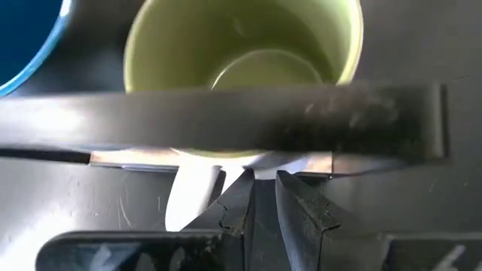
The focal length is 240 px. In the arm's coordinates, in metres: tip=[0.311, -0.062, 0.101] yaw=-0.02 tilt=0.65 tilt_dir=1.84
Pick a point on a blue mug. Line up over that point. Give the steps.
Blue mug: at (34, 19)
Spot straight below the gripper: (281, 191)
Gap right in the picture ≈ -0.122 m
Gap up in the picture ≈ 0.088 m
Picture right, in the arm's axes = (cos(yaw), sin(yaw)) = (cos(-0.02), sin(-0.02)) = (1.000, -0.020)
Picture up, in the arm's axes = (-sin(yaw), cos(yaw)) = (0.020, 1.000)
Move = gap right × picture right + gap up × picture up = -0.122 × (1.000, -0.020) + 0.088 × (0.020, 1.000) = (-0.120, 0.090) m
Goal = tip + move = (0.311, -0.062) + (-0.120, 0.090) = (0.191, 0.028) m
Distance to move = √((-0.120)² + 0.090²) = 0.150 m
Already lined up (within 0.02 m)? 0.150 ≥ 0.02, so no
